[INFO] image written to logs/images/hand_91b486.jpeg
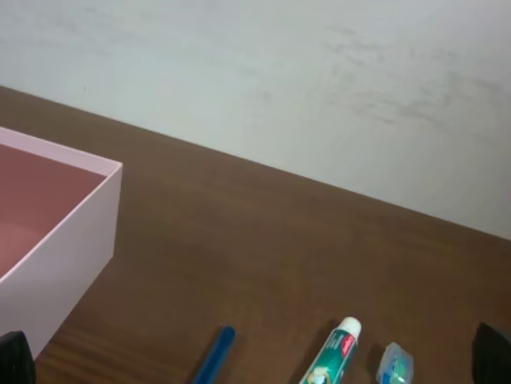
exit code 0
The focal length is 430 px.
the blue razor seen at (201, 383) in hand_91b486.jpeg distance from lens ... 275 mm
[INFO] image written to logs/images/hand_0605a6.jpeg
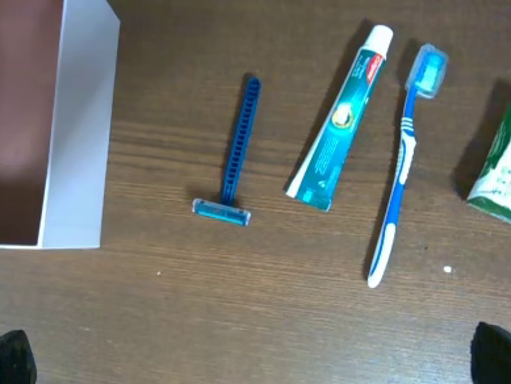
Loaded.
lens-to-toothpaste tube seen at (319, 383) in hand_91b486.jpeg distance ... 289 mm
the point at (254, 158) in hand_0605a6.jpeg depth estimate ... 341 mm
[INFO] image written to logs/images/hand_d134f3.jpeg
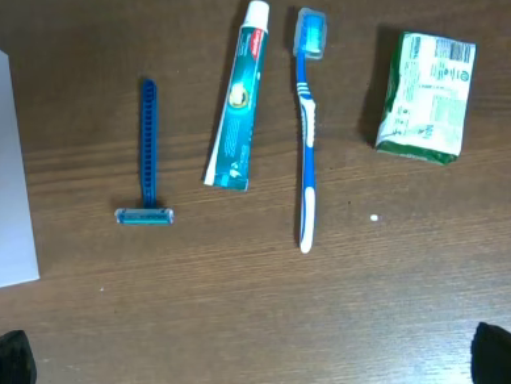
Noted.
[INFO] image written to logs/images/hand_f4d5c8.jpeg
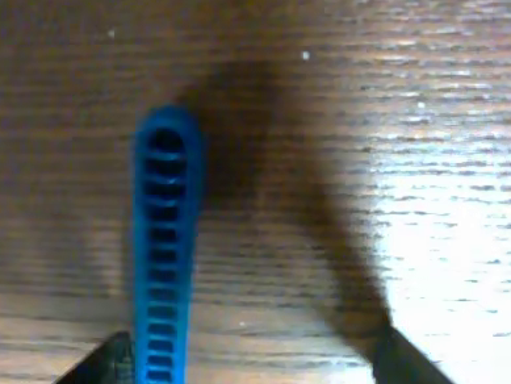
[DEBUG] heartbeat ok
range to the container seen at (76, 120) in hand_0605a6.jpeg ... 282 mm
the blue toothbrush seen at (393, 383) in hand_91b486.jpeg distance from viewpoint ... 319 mm
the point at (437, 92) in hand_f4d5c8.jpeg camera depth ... 75 mm
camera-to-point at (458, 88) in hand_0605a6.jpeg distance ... 344 mm
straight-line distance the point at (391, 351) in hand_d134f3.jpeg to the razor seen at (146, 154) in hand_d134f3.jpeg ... 242 mm
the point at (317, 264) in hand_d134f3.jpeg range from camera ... 332 mm
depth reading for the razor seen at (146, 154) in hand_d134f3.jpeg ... 336 mm
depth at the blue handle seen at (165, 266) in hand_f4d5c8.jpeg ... 83 mm
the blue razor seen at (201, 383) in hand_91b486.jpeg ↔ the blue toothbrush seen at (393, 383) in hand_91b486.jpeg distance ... 146 mm
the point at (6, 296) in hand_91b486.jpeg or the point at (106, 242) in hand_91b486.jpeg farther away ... The point at (106, 242) in hand_91b486.jpeg
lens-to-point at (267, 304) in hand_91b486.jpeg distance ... 373 mm
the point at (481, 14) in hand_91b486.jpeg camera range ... 509 mm
